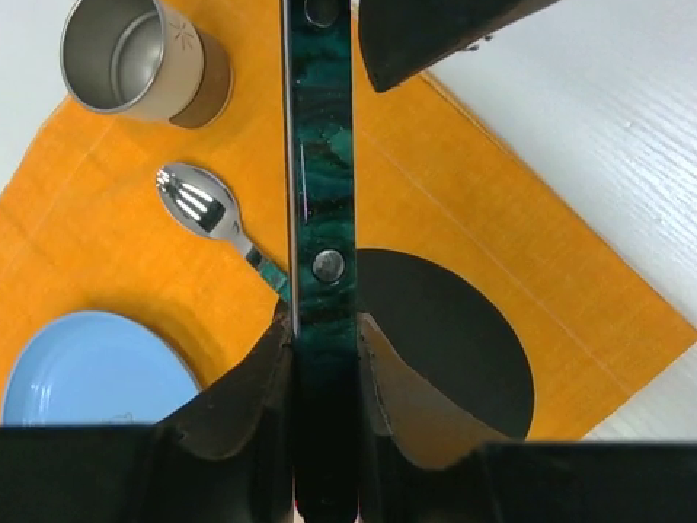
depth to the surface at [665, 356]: 29 cm
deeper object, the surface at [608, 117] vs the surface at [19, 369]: The surface at [19, 369]
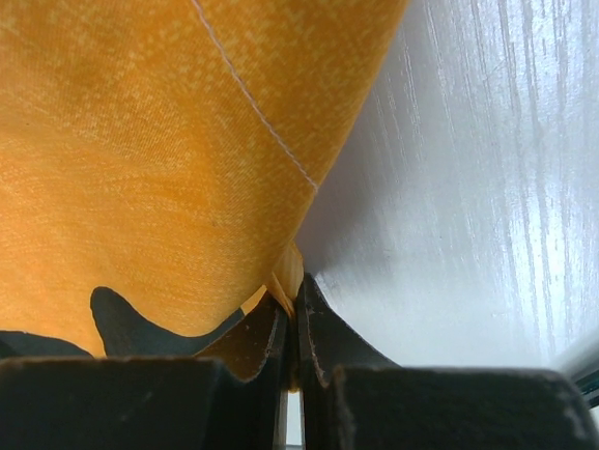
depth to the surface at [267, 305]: 11 cm
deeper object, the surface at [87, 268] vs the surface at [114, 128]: The surface at [87, 268]
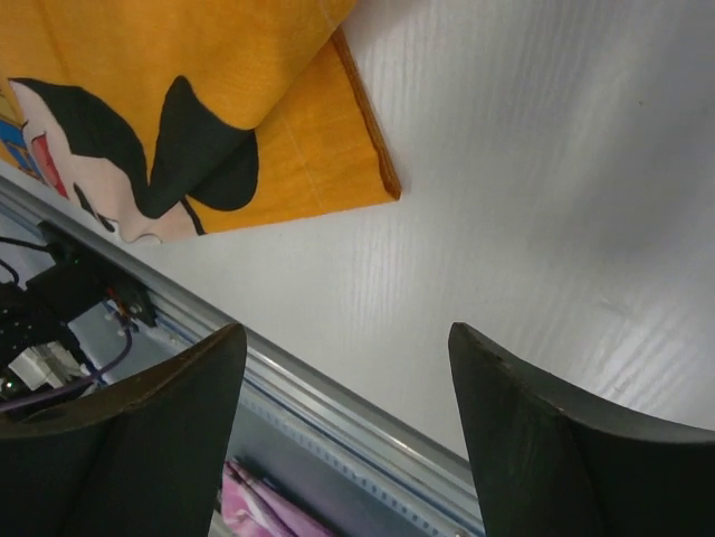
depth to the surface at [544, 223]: 16 cm
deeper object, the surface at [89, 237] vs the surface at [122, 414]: The surface at [89, 237]
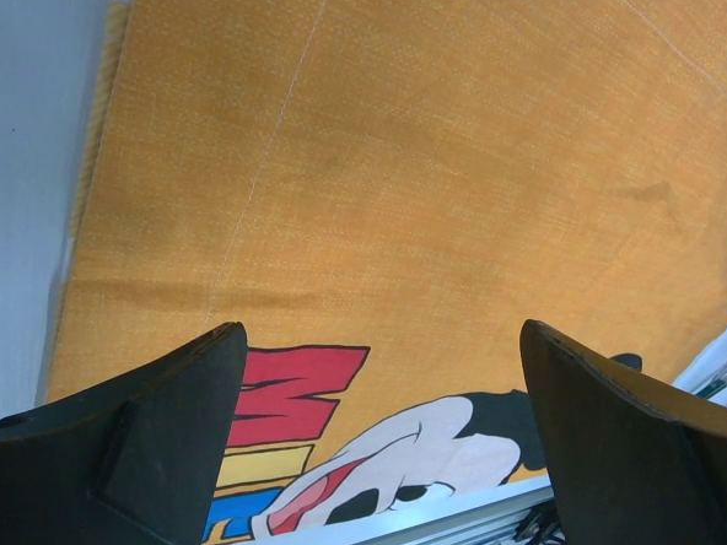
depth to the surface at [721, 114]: 26 cm
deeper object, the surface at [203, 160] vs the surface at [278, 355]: The surface at [278, 355]
